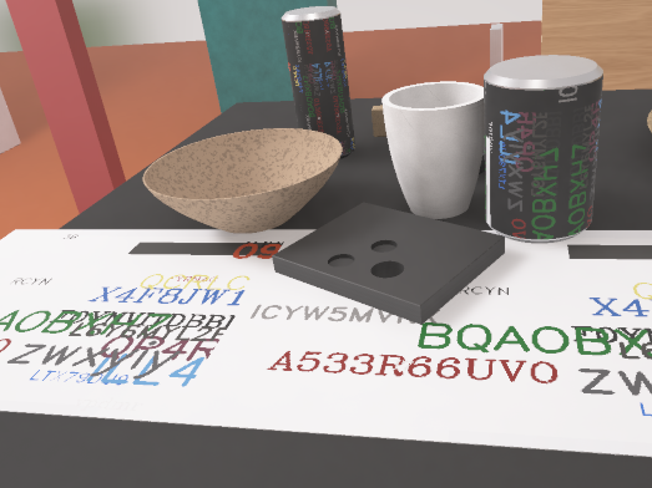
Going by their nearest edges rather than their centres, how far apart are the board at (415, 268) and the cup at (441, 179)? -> 16mm.
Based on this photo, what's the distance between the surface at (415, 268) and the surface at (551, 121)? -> 121mm.
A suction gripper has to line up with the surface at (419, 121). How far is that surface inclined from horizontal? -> 89°.
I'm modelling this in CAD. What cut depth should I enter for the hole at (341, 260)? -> 3mm.
